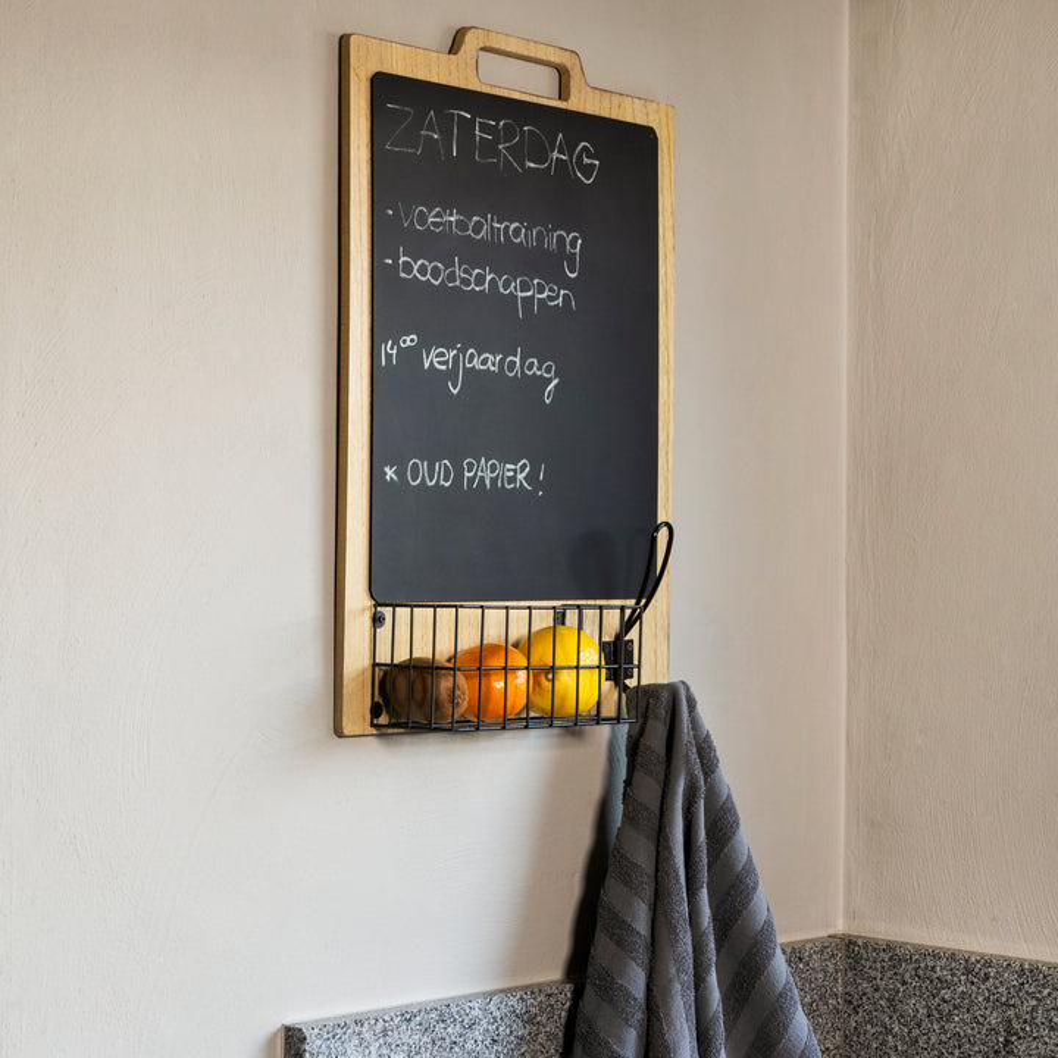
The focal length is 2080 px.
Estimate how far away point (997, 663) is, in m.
1.774
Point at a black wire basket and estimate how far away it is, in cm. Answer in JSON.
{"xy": [512, 660], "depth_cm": 160.4}
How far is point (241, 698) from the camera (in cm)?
154.5
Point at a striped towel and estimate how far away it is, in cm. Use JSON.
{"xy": [685, 913], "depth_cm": 163.1}
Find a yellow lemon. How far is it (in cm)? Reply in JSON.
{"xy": [563, 670], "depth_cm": 161.9}
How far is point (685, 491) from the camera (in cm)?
178.3
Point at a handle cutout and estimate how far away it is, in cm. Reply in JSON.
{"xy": [519, 74], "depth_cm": 169.6}
